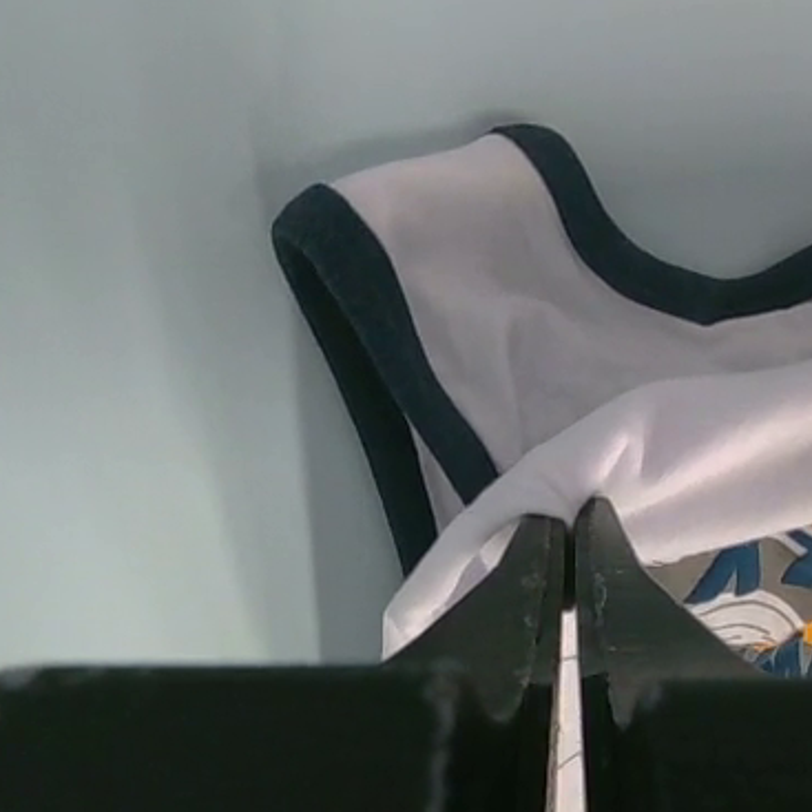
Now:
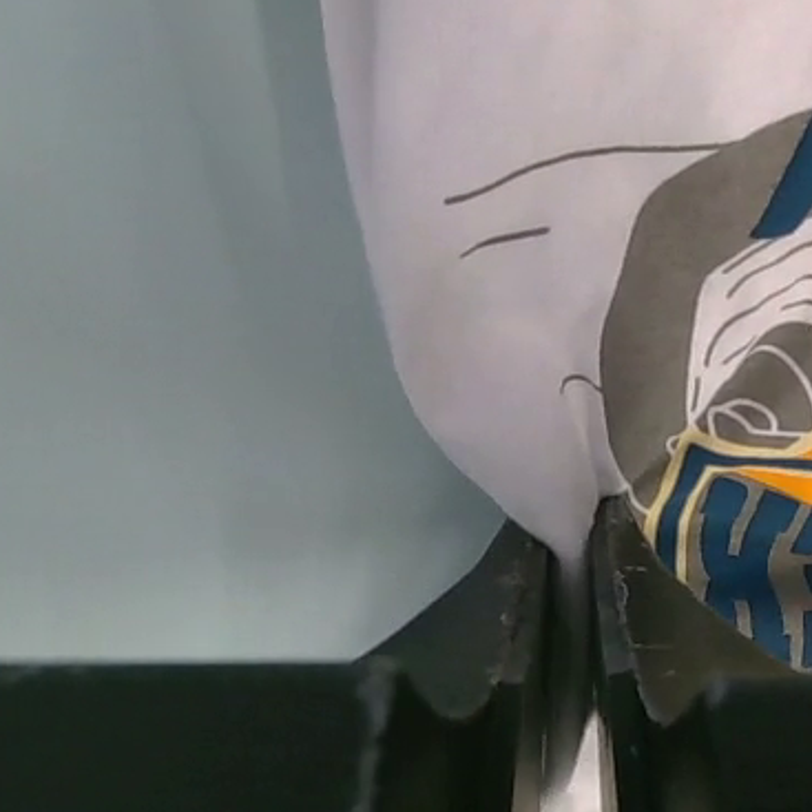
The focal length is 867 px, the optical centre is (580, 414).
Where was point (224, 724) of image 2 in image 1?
on the gripper
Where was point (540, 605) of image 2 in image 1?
on the gripper
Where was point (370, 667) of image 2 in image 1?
on the gripper
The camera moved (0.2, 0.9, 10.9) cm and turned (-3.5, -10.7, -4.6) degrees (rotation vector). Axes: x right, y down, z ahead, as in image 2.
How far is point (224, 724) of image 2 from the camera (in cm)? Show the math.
Same point in image 1: it moves with the camera, so can't triangulate
Depth by eye ≈ 3.3 cm
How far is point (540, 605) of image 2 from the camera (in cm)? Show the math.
Same point in image 1: it moves with the camera, so can't triangulate
Depth by eye ≈ 10.0 cm
